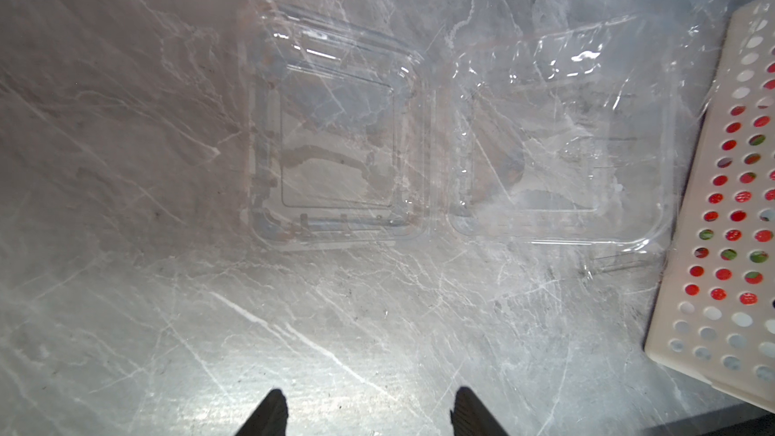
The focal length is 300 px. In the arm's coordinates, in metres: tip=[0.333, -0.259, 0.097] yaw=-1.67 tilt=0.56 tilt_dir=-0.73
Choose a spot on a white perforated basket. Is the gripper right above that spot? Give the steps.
White perforated basket: at (720, 265)
Spot straight below the gripper: (325, 325)
Gap right in the picture ≈ 0.297 m
Gap up in the picture ≈ 0.026 m
Picture right, in the arm's axes = (cos(yaw), sin(yaw)) = (cos(-1.67), sin(-1.67)) = (-0.099, -0.995)
Picture up, in the arm's axes = (-sin(yaw), cos(yaw)) = (0.995, -0.099)
Move = gap right × picture right + gap up × picture up = 0.297 × (-0.099, -0.995) + 0.026 × (0.995, -0.099) = (-0.004, -0.298) m
Goal = tip + move = (0.333, -0.259) + (-0.004, -0.298) = (0.329, -0.557) m
Distance to move = √((-0.004)² + (-0.298)²) = 0.298 m
Lined up (within 0.02 m)? 0.298 ≥ 0.02, so no
